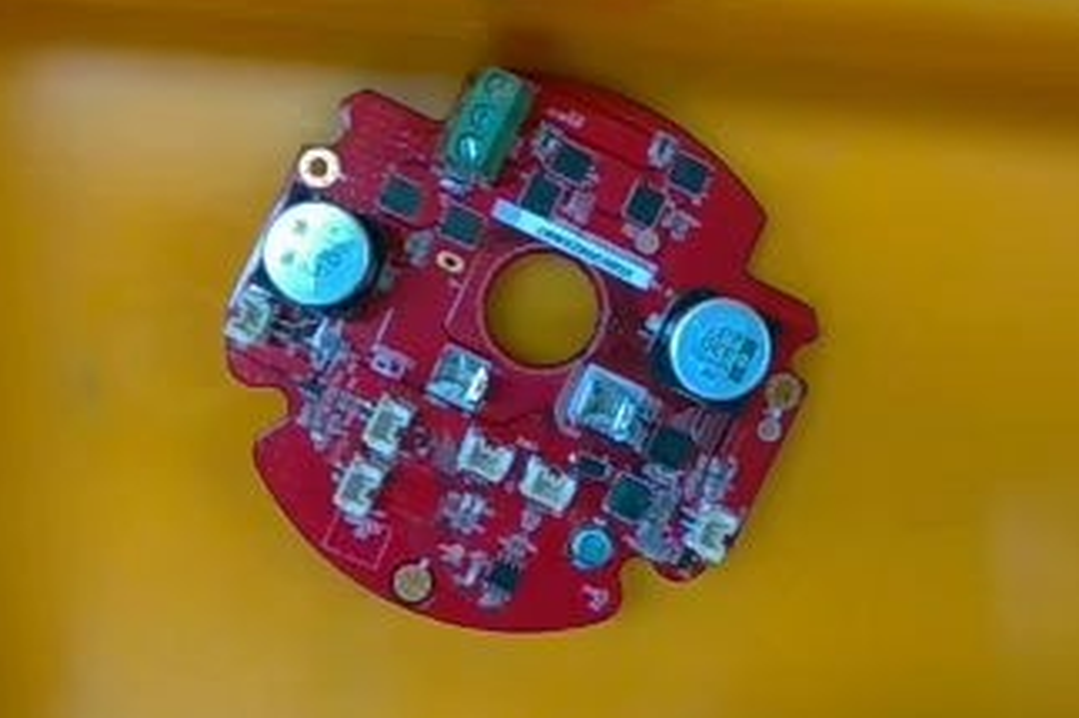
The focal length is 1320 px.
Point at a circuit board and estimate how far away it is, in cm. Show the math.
Position in the image: (489, 442)
Edges: (265, 229), (767, 480)
Size in the image = sqrt((767 - 265)^2 + (480 - 229)^2) = 561 px
Real size: about 9.0 cm
Distance from the camera = focal length * real size / size in the image = 1320 * 9.0 / 561 = 21.2 cm
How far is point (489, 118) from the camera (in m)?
0.20
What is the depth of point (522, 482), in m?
0.22
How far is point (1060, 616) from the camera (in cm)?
23.6
